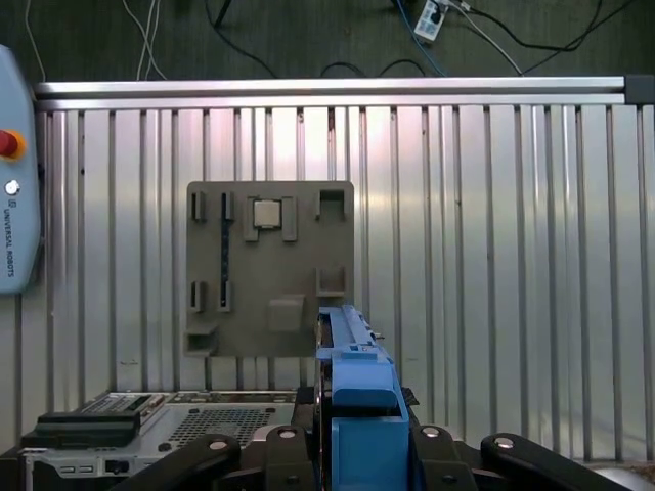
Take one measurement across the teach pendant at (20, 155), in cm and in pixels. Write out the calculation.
True size ~ 26.4 cm
Edge pixels: (20, 70), (20, 292)
Size in pixels = 292 - 70 = 222 px
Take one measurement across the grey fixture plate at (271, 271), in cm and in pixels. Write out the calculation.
True size ~ 21.8 cm
Edge pixels: (266, 181), (266, 357)
Size in pixels = 357 - 181 = 176 px
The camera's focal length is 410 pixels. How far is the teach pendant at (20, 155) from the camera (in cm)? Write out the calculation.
Depth = focal length * true size / size in pixels = 410 * 26.4 / 222 = 48.8 cm
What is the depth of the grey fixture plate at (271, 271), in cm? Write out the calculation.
Depth = focal length * true size / size in pixels = 410 * 21.8 / 176 = 50.8 cm
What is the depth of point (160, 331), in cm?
50.9
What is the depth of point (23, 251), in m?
0.473
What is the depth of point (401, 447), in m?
0.110
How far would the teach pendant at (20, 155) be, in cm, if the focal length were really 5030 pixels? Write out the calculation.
Depth = focal length * true size / size in pixels = 5030 * 26.4 / 222 = 598.2 cm
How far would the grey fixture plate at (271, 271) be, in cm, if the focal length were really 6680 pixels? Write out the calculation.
Depth = focal length * true size / size in pixels = 6680 * 21.8 / 176 = 827.4 cm
